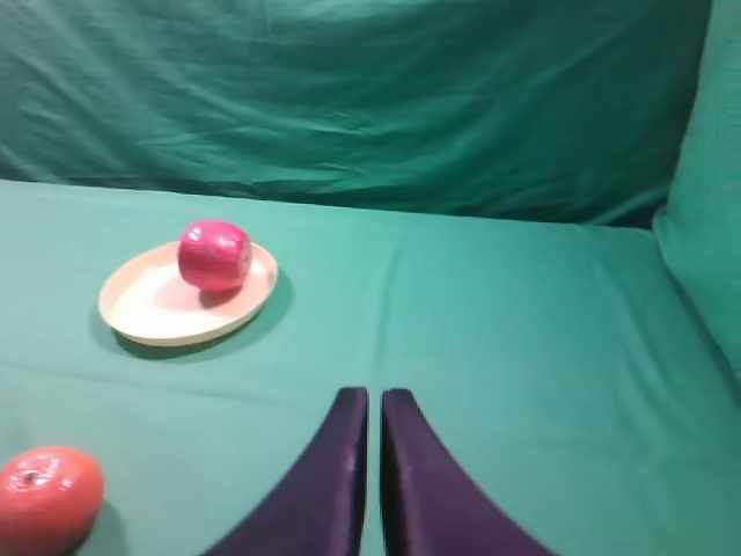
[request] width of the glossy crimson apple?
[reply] 7.1 centimetres
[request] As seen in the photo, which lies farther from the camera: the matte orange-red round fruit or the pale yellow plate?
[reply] The pale yellow plate
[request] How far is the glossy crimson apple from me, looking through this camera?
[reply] 57.5 centimetres
